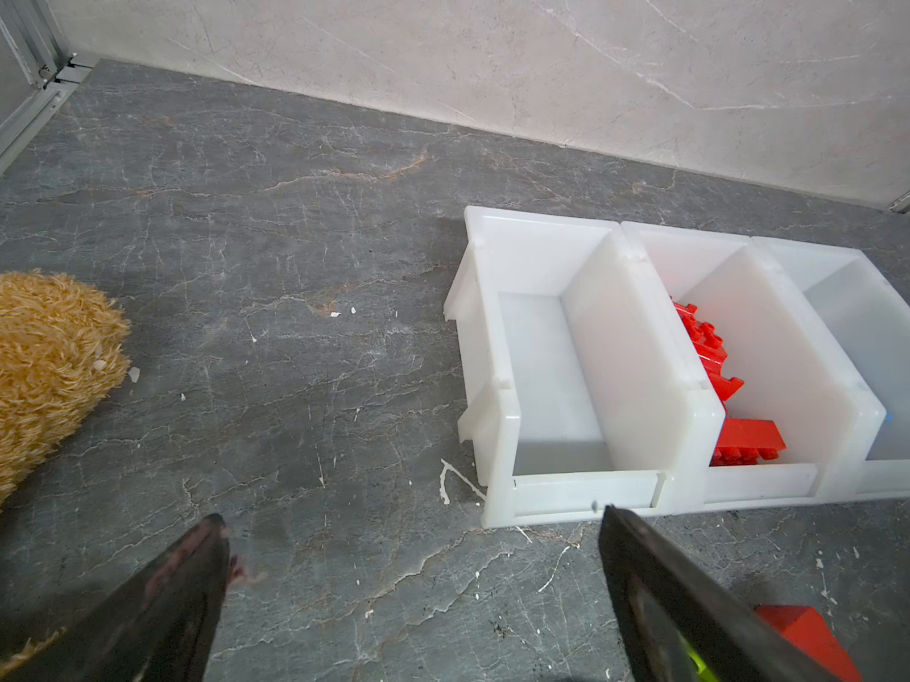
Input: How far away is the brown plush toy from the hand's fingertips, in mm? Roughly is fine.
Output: approx. 181 millimeters
